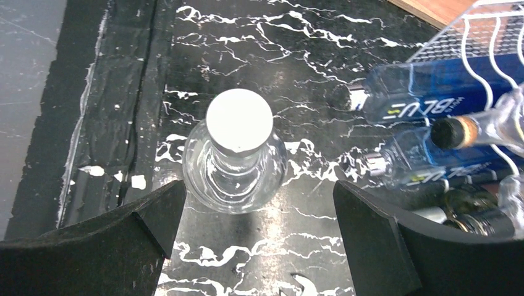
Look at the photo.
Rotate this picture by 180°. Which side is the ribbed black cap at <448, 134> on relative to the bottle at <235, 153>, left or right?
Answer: left
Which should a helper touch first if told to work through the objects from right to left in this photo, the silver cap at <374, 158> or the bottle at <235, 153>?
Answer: the silver cap
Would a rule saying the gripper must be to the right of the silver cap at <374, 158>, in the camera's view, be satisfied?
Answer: no
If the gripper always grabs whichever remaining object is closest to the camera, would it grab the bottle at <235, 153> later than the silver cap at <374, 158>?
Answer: no
